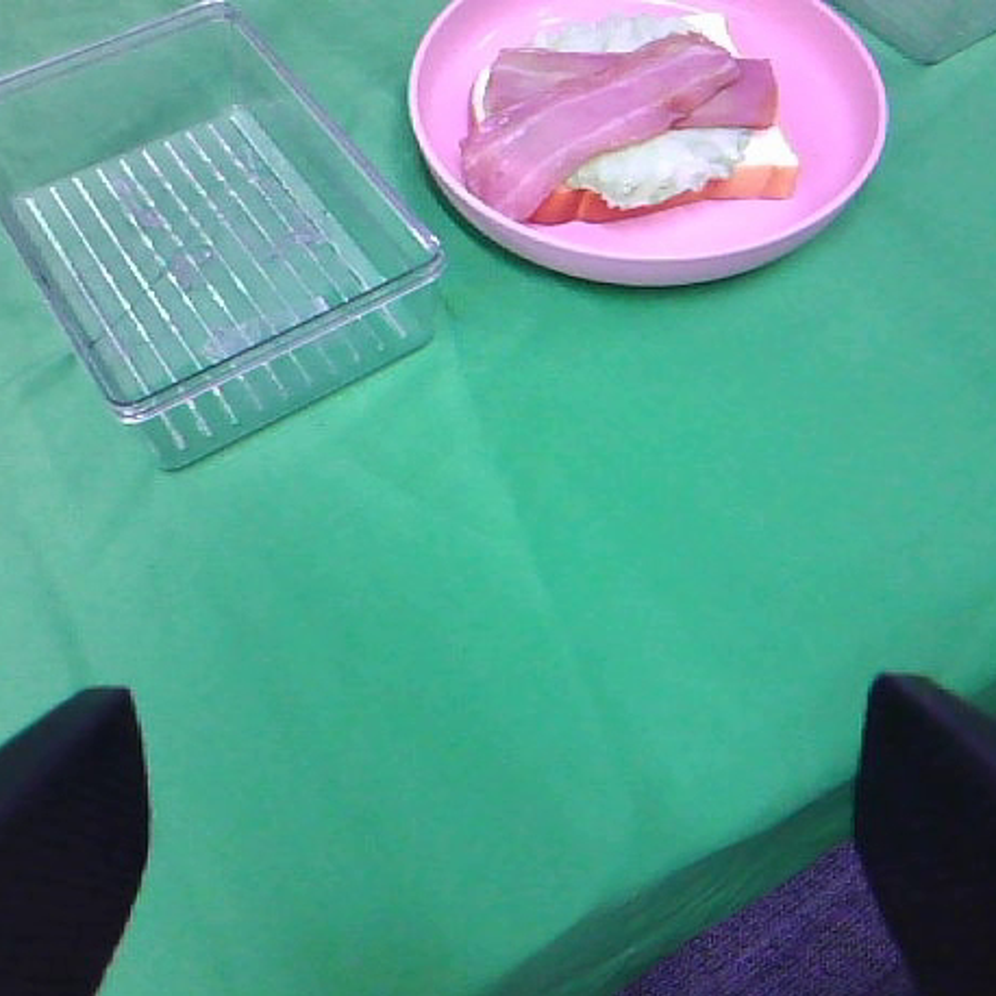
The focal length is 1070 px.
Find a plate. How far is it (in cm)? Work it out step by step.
Position in the image: (833, 109)
Edge pixels: (418, 142), (881, 142)
Size in pixels = 881 - 418 = 463 px
Actual size ~ 19.9 cm
Distance from the camera = focal length * actual size / size in pixels = 1070 * 19.9 / 463 = 46.0 cm
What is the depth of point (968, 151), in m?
0.501
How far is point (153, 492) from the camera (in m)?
0.405
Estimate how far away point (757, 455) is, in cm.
41.4
